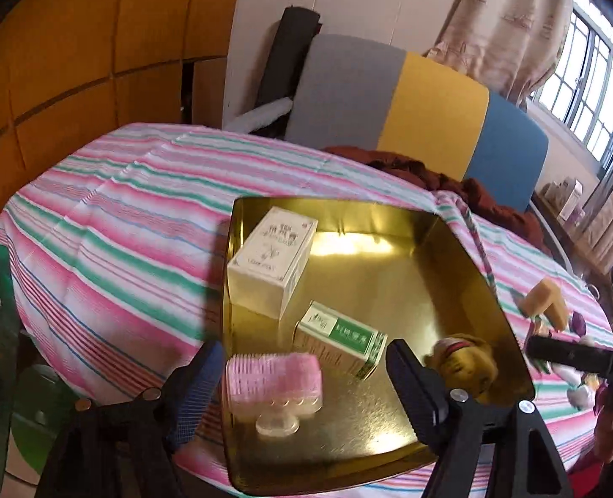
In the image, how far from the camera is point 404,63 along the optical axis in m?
0.776

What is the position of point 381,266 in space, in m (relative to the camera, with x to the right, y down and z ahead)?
(0.092, 0.021, 0.310)

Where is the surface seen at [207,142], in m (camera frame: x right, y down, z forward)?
(-0.210, -0.232, 0.499)

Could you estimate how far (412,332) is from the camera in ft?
0.808

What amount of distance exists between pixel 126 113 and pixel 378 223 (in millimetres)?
914

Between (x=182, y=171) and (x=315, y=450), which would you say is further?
(x=182, y=171)

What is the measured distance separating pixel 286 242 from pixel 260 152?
0.320m

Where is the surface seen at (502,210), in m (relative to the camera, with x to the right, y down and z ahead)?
(0.579, -0.127, 0.607)

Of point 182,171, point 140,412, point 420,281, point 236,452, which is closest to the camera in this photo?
point 140,412

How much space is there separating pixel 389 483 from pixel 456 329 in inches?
7.41

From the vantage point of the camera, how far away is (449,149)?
869 mm

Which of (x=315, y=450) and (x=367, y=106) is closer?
(x=315, y=450)

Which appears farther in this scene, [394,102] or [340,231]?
[394,102]

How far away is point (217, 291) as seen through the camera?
245 mm

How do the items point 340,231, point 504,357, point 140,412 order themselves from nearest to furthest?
point 140,412 < point 504,357 < point 340,231

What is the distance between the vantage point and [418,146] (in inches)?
35.43

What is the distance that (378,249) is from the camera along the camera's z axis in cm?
33.2

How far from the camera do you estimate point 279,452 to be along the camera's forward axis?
147mm

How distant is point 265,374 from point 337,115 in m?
1.006

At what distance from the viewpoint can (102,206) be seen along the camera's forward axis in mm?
304

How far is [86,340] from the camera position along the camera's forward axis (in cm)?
16.9

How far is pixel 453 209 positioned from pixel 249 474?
534 mm

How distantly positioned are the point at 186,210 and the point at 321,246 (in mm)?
188
